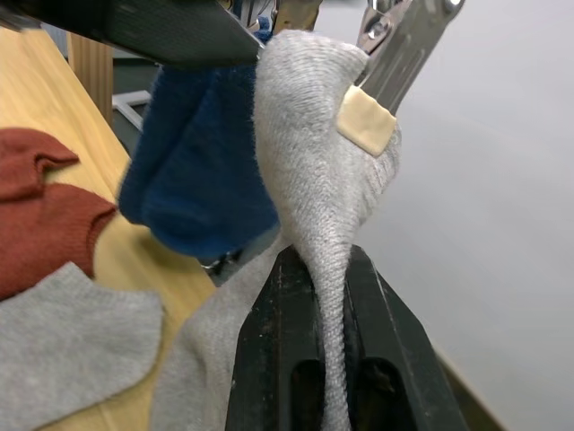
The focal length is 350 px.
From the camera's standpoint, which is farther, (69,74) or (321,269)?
(69,74)

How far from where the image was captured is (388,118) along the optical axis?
3.88 inches

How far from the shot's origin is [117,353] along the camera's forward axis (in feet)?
0.675

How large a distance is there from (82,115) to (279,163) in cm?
36.7

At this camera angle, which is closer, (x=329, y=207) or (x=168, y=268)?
(x=329, y=207)

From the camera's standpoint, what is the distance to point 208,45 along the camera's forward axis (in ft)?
0.356

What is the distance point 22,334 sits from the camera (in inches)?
7.61

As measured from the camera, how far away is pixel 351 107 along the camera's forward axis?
8.7 cm

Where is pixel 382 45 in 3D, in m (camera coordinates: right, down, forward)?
(0.025, -0.044, 0.092)

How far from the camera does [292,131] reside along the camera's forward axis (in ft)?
0.248

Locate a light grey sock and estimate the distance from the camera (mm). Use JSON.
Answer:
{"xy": [319, 180], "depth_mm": 75}

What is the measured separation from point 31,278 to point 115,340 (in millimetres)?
69

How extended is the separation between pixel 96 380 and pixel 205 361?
0.420ft

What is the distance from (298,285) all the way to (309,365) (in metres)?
0.016

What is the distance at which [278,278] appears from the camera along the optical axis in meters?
0.070

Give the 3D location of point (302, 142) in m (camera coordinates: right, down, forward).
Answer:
(0.003, -0.015, 0.075)

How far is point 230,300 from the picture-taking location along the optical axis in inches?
4.49

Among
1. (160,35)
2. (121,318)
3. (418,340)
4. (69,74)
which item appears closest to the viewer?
(418,340)
